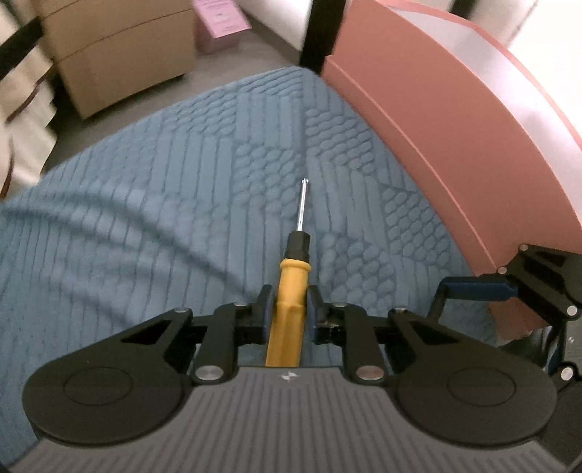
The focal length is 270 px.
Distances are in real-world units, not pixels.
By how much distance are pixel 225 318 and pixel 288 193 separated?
12.0cm

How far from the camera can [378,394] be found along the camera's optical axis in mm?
51

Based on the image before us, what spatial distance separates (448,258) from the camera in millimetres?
200

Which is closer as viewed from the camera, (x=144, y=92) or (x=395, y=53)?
(x=395, y=53)

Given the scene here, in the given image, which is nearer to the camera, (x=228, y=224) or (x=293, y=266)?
(x=293, y=266)

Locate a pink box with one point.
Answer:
(447, 120)

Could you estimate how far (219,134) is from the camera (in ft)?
0.673

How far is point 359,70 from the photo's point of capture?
0.231 meters

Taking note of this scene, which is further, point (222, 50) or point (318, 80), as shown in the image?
point (222, 50)

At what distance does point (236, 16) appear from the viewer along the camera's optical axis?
756mm

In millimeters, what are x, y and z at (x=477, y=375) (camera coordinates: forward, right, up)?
(49, 47, -37)

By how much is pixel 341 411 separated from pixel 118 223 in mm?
180

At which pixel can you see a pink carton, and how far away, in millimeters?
(218,22), 728 millimeters

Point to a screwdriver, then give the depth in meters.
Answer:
(291, 287), 0.145 meters

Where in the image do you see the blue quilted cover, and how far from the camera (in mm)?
(163, 203), 173 mm

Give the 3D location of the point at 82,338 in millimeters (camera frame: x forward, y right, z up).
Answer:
(129, -139, -74)

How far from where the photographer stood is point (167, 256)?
0.531ft

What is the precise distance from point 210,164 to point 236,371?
16.3cm

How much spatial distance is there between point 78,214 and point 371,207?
22.6 centimetres

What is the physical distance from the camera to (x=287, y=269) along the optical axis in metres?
0.152

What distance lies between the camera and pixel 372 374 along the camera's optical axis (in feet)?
0.189
